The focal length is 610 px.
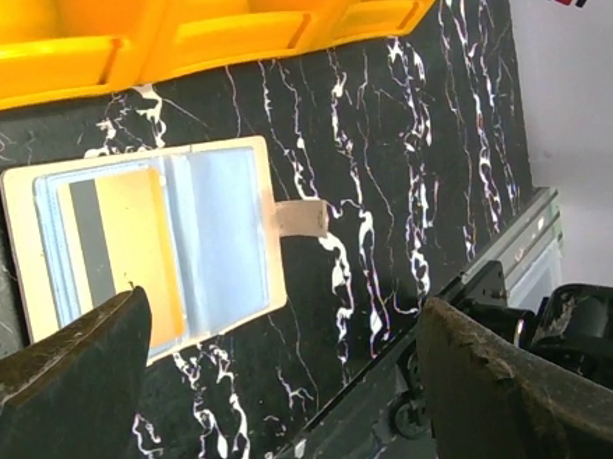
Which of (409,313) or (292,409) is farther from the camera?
(409,313)

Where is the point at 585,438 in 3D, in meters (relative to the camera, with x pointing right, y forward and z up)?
(0.030, 0.066, -0.023)

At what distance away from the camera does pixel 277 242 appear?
367mm

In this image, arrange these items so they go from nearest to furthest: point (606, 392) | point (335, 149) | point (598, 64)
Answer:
point (606, 392) → point (335, 149) → point (598, 64)

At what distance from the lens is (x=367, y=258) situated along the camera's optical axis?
0.451 metres

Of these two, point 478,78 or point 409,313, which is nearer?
point 409,313

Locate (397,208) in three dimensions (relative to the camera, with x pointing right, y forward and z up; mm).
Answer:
(71, 480, 16)

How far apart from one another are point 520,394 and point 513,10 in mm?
678

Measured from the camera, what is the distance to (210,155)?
1.061 feet

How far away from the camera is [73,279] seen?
0.260 m

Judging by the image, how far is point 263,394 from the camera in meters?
0.366

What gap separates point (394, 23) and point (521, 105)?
34.6 cm

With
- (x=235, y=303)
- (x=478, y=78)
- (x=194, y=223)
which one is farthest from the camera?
(x=478, y=78)

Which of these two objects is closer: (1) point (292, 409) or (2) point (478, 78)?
(1) point (292, 409)

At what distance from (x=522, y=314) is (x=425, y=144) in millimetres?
168

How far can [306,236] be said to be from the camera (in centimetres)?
39.5

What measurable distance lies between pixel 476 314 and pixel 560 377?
47.2 centimetres

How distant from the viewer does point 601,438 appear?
6.4 centimetres

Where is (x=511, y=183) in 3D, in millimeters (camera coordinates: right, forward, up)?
(223, 663, 50)

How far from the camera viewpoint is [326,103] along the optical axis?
0.408 meters

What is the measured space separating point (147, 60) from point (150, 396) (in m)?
0.164

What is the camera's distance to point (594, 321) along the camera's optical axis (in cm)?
46.4

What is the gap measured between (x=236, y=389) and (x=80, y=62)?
0.204 meters
